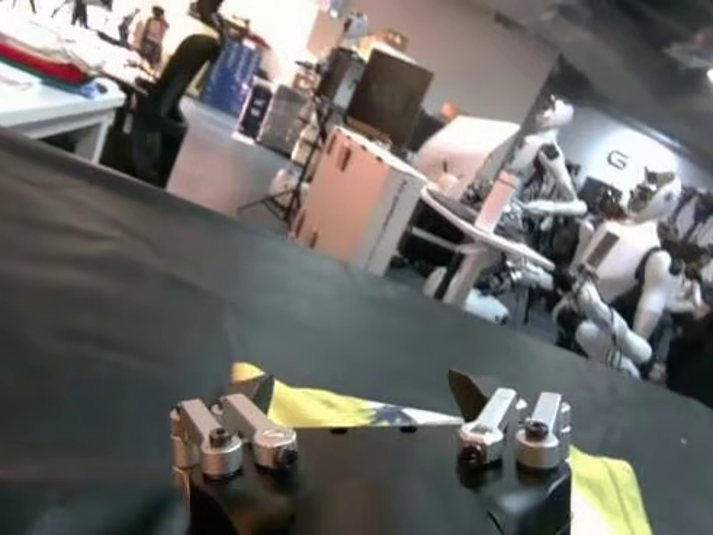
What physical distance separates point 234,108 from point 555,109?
173.51 inches

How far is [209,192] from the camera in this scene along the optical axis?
135.26 inches

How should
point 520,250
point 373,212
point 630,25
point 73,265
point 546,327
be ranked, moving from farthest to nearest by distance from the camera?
1. point 630,25
2. point 546,327
3. point 520,250
4. point 373,212
5. point 73,265

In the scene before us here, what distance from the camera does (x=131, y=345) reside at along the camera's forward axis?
293 mm

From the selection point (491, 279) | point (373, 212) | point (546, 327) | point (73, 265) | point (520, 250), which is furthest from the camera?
point (546, 327)

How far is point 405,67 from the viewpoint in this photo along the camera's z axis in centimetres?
216.3

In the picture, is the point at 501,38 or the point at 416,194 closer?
the point at 416,194

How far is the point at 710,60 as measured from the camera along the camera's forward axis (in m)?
5.32

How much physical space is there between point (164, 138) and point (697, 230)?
2575mm

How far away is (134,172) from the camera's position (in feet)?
5.55

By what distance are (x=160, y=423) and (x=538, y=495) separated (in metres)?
0.19

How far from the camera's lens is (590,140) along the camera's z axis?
6015 millimetres

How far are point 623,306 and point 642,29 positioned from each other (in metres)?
5.20

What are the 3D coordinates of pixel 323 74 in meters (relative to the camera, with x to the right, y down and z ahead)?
(-0.228, -1.298, 3.210)

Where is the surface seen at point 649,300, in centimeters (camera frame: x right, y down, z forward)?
(115.1, 12.8, 188.8)

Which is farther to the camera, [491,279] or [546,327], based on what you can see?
[546,327]

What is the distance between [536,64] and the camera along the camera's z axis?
6.04 m

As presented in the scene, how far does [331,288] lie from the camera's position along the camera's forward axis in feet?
1.72

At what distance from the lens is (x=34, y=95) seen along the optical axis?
2.336 feet

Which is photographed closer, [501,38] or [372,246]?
[372,246]

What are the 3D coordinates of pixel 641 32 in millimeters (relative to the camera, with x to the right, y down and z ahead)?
(3370, -2775, 5687)

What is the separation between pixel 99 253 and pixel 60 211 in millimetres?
71

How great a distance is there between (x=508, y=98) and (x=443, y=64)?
94.5 cm
